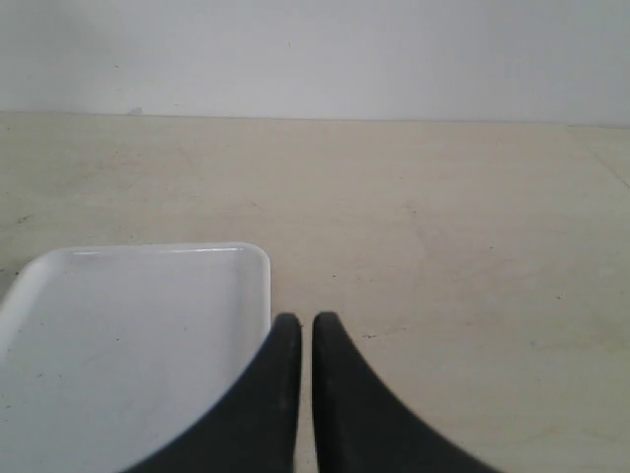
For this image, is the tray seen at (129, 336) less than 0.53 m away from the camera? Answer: Yes
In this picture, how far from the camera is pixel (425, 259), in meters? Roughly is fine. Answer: The depth is 0.43 m.
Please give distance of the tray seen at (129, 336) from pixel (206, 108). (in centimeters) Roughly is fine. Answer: It's about 40 cm.
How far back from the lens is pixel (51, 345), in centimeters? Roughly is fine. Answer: It's about 34 cm away.
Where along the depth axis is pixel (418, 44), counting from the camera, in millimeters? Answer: Looks like 618 mm.
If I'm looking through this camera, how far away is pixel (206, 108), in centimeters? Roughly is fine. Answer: I'd say 67 cm.
